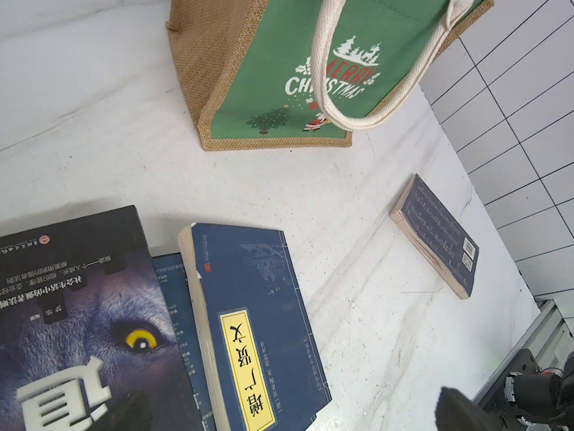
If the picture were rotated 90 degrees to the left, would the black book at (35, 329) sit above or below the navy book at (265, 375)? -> Below
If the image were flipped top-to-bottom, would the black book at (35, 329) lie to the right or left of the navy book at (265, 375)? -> Left
